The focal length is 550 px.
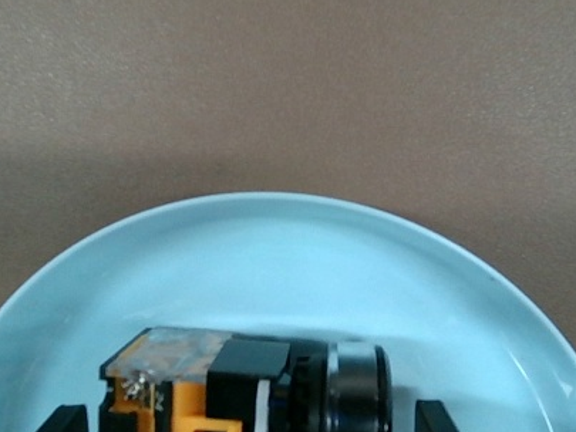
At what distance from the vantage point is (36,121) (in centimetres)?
15.8

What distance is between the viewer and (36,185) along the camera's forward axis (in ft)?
0.525

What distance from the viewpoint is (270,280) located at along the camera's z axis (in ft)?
0.502

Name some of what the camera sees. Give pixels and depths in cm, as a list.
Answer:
- orange switch (243,419): 12.2 cm
- light-blue plate (258,257): 15.2 cm

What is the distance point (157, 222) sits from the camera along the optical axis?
0.142 meters

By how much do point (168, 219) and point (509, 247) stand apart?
0.092m

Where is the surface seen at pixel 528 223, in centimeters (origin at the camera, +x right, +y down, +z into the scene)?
(6.6, 0.2, 15.0)

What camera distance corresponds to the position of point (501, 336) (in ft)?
0.479

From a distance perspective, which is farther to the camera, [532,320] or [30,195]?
[30,195]

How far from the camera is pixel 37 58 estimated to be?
15.6 centimetres

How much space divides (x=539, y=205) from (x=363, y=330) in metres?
0.059

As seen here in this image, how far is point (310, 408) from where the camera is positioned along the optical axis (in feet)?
0.418

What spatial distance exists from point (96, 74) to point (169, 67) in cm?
2.2

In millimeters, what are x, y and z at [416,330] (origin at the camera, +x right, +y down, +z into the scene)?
(35, 31, 151)

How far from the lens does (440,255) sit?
0.139 meters

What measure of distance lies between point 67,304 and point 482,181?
119 millimetres

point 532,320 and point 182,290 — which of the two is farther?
point 182,290
